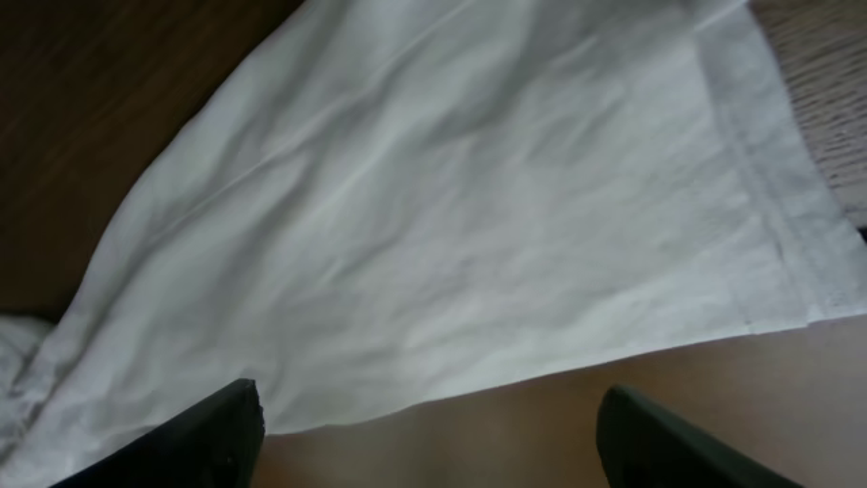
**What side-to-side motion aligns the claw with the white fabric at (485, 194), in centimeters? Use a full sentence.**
The side offset from the fingertips to the white fabric at (485, 194) works out to 2.2 cm to the right.

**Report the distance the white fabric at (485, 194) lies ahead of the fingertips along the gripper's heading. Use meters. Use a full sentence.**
Ignoring sideways offset, the white fabric at (485, 194) is ahead of the fingertips along the tool axis by 0.101 m.

